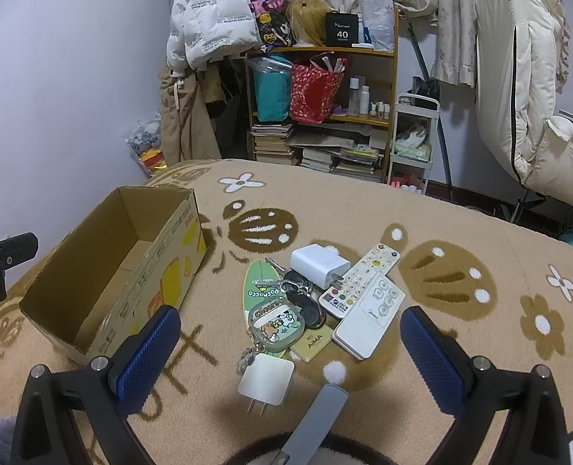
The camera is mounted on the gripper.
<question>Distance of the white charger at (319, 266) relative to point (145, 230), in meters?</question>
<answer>It comes to 0.287 m.</answer>
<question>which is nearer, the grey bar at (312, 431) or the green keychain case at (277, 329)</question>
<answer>The grey bar, it seems.</answer>
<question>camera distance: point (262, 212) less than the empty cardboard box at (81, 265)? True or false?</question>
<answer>False.</answer>
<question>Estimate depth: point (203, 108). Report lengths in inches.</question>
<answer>About 44.1 in from the camera.</answer>
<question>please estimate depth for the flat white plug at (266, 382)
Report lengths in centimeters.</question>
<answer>21.8 cm from the camera.</answer>
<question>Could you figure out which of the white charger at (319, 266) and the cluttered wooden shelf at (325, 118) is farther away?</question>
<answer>My answer is the cluttered wooden shelf.</answer>
